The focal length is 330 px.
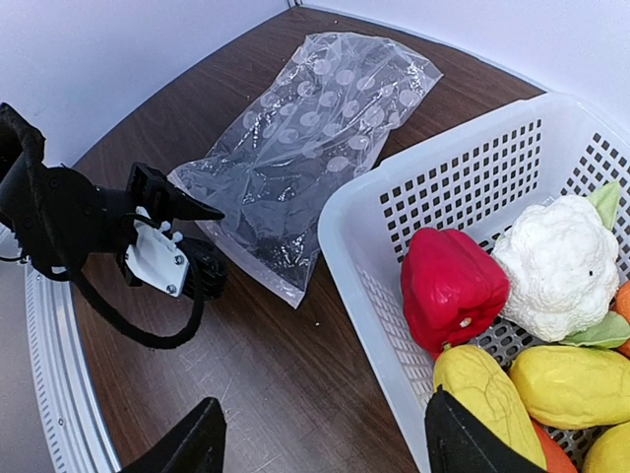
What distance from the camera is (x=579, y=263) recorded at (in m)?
0.176

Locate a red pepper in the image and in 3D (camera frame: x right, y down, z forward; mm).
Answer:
[448,286], at (79, 32, 194)

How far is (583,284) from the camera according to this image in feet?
0.576

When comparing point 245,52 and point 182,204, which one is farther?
point 245,52

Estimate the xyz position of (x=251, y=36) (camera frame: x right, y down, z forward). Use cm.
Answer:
(-15.6, -45.0, 66.1)

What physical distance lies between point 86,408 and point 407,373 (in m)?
0.386

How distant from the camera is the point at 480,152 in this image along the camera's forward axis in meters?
0.231

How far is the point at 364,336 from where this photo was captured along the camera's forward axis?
172 mm

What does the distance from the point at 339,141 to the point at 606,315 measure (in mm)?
329

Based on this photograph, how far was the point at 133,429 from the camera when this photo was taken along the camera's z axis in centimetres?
27.7

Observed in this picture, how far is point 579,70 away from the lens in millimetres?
315

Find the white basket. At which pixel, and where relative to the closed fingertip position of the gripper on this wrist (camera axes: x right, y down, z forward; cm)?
[345, 227], offset (1.5, -5.9, 12.6)

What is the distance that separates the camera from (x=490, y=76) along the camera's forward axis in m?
0.400

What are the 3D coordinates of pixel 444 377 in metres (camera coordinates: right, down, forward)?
(0.073, 0.084, 0.175)

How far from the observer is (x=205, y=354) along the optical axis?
0.304 metres

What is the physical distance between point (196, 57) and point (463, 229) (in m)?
0.724

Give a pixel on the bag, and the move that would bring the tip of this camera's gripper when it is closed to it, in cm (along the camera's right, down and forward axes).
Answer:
[305, 148], offset (-1.9, -15.9, 30.6)

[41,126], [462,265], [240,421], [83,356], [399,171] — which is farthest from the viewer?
[41,126]

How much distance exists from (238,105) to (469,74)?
0.360 metres

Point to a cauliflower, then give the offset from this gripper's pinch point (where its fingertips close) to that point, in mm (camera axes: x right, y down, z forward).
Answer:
(556, 266), offset (158, -33, 94)

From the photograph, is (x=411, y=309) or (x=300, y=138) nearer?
(x=411, y=309)
